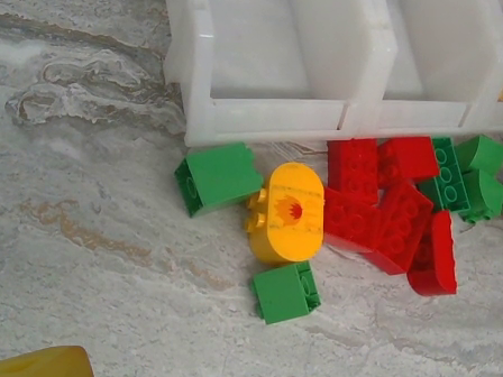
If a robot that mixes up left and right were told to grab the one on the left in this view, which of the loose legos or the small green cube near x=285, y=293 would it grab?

the loose legos

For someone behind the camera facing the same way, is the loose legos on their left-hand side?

no

